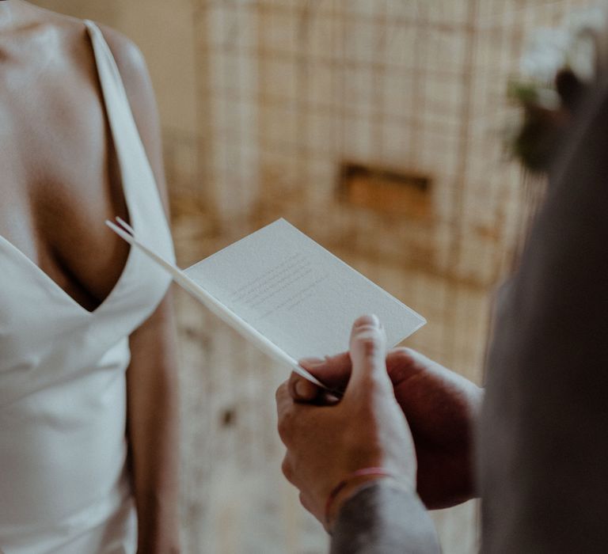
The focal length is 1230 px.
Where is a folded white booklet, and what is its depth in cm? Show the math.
Location: (286, 293)
Edges: (106, 221), (417, 328)
Span in the image = sqrt((417 - 106)**2 + (328 - 221)**2) = 329 px
Real span ~ 28.2 cm
Distance = focal length * real span / span in the image = 1230 * 28.2 / 329 = 105.4 cm
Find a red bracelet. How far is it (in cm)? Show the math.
Location: (346, 482)
Edges: (325, 506), (383, 468)
Span in the image = sqrt((383 - 325)**2 + (506 - 468)**2) = 69 px
Real span ~ 5.3 cm
Distance = focal length * real span / span in the image = 1230 * 5.3 / 69 = 94.5 cm
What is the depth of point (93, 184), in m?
1.342
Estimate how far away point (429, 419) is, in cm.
109.4
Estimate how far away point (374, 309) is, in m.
1.079
